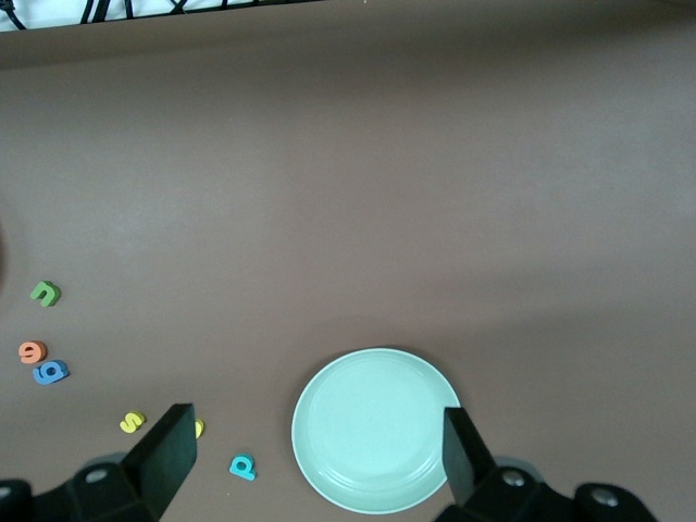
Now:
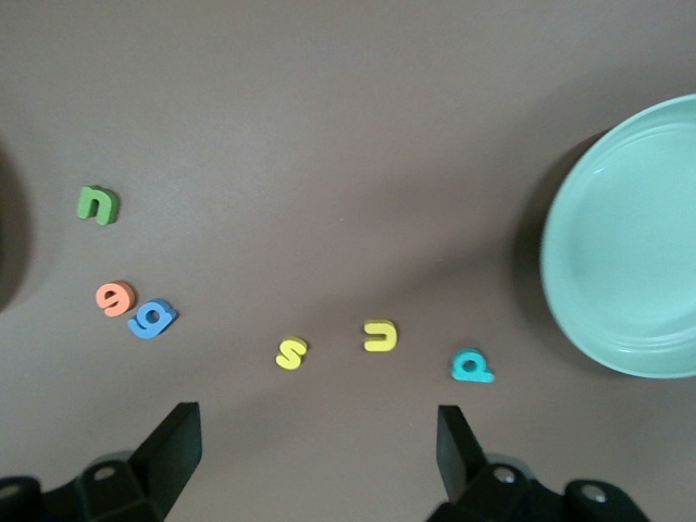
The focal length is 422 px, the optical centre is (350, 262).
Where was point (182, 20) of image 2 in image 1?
[137, 211]
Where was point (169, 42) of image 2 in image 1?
[125, 220]
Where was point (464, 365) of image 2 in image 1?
[238, 464]
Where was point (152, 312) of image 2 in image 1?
[52, 368]
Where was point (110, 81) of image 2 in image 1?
[83, 228]
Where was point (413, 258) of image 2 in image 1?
[227, 387]
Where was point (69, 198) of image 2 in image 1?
[29, 283]
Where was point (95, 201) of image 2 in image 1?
[44, 291]
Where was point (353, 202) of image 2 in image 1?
[201, 342]
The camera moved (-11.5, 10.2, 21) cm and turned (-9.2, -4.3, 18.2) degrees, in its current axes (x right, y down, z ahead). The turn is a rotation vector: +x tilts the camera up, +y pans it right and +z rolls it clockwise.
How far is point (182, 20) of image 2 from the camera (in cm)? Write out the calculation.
Same point in image 1: (137, 211)
Lens distortion: small
Without the rotation = (137, 211) rotated by (9.2, 4.3, -18.2) degrees = (156, 209)
Parallax in y = 209 - 20 = 189 px
Pixels from centre = 209 - 262 = -53 px
Depth = (focal length * move down - pixels from centre * move ahead) / parallax = (422 * 10.2 - (-53) * 21) / 189 = (4304.4 - (-1113)) / 189 = 5417.4 / 189 = 28.7 cm
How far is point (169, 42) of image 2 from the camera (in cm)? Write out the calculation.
Same point in image 1: (125, 220)
Lens distortion: small
Without the rotation = (125, 220) rotated by (9.2, 4.3, -18.2) degrees = (148, 221)
Parallax in y = 221 - 42 = 179 px
Pixels from centre = 221 - 262 = -41 px
Depth = (focal length * move down - pixels from centre * move ahead) / parallax = (422 * 10.2 - (-41) * 21) / 179 = (4304.4 - (-861)) / 179 = 5165.4 / 179 = 28.9 cm
